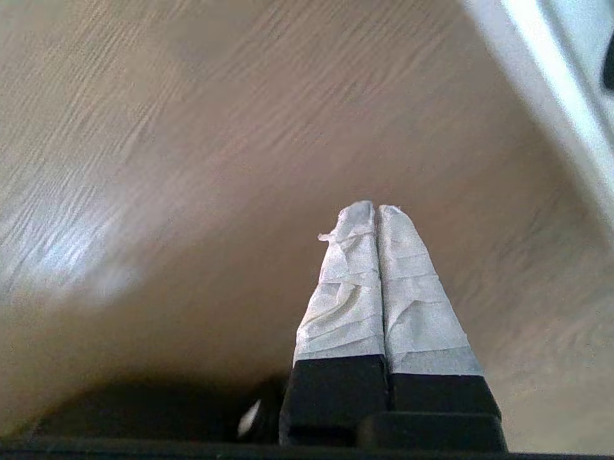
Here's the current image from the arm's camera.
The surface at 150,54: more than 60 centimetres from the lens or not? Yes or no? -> no
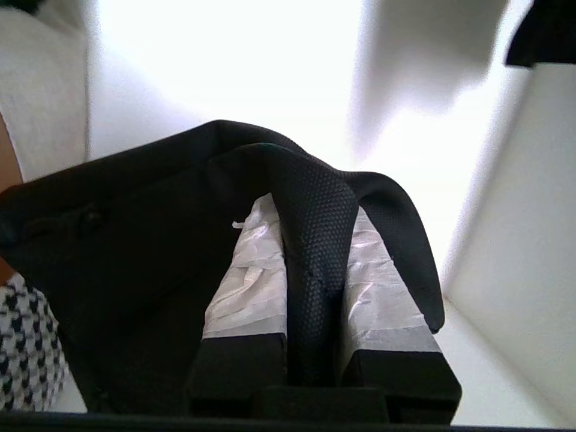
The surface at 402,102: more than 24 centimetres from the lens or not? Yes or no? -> yes
